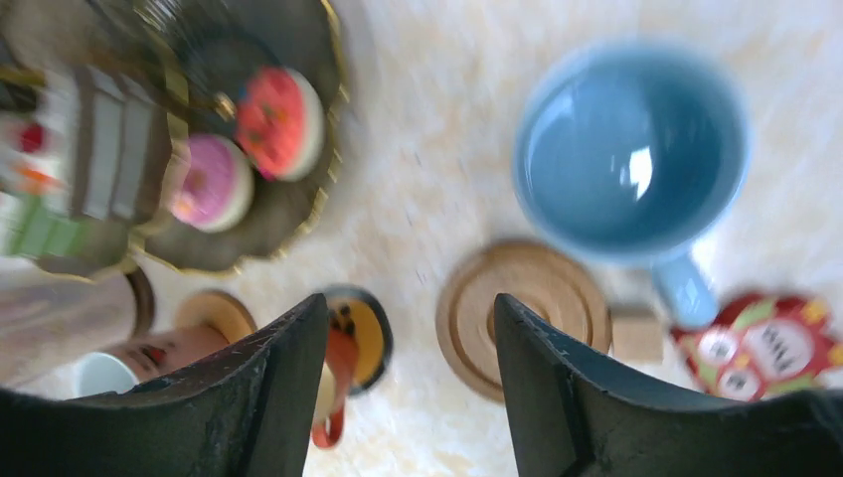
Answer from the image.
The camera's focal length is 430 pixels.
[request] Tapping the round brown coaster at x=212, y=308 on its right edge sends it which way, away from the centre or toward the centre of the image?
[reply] Away from the centre.
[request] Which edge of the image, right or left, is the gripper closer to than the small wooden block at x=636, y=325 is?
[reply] Left.
